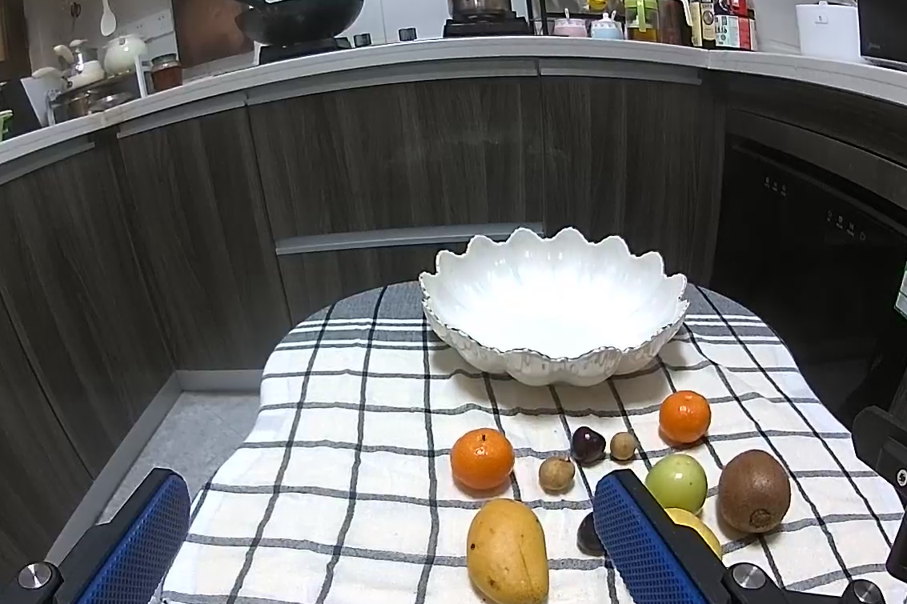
[INFO] required jaw opening for the orange located at (479, 454): 0.047 m.
[INFO] Distance (the wok located at (310, 18), the orange located at (479, 454)): 1.081 m.
[INFO] the orange located at (479, 454) camera range: 0.340 m.
[INFO] the white scalloped bowl z distance from camera: 0.565 m.
[INFO] the wok located at (310, 18) distance from viewpoint: 0.984 m.
